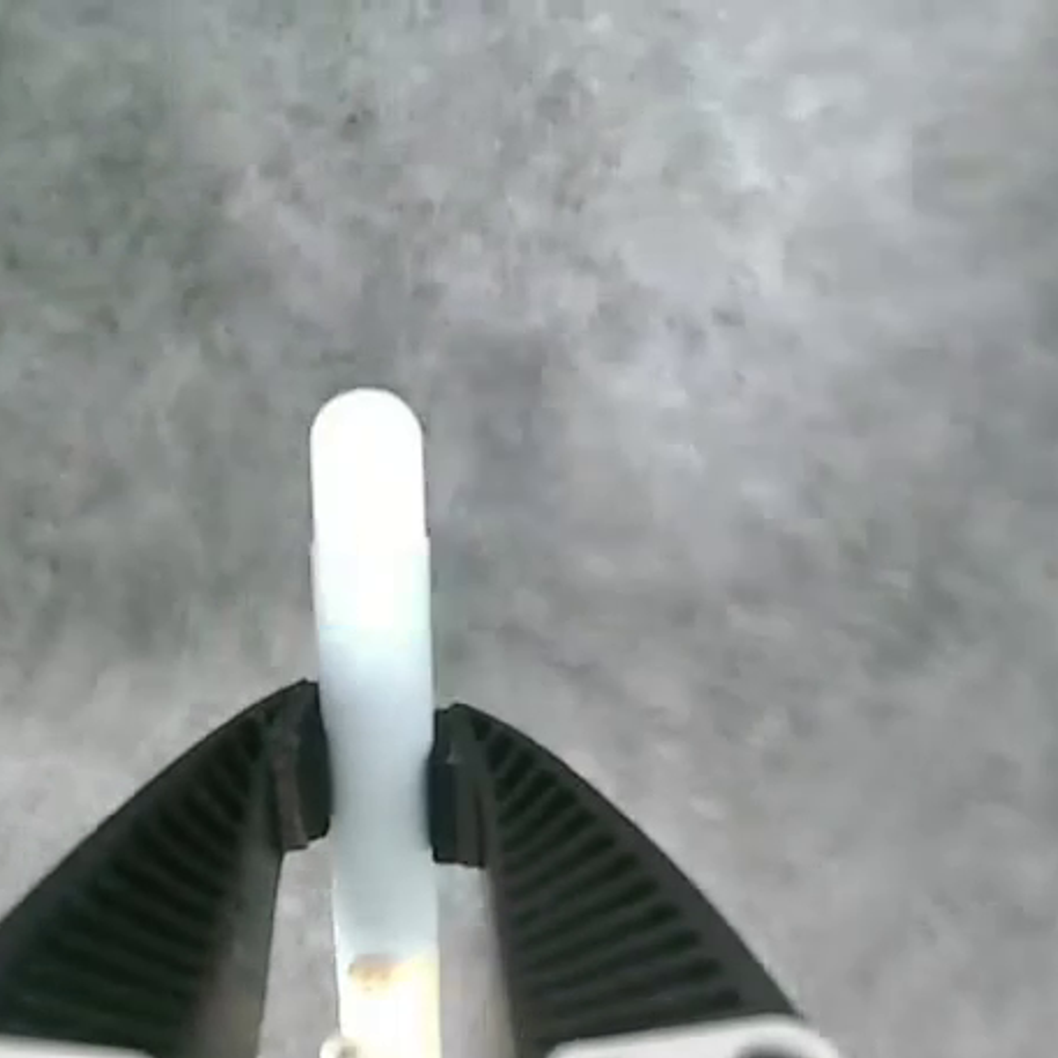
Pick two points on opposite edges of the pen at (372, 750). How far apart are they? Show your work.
True size ~ 1.2 cm
Endpoints: (330, 751), (432, 749)
Apparent size = sqrt((432 - 330)**2 + (751 - 749)**2) = 102 px
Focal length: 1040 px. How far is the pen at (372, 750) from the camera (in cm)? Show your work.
Distance = focal length * true size / apparent size = 1040 * 1.2 / 102 = 12.2 cm
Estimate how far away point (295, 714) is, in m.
0.119
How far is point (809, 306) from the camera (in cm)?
14.1
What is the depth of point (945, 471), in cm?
14.9
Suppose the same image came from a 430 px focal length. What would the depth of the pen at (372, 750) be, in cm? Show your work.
Distance = focal length * true size / apparent size = 430 * 1.2 / 102 = 5.1 cm
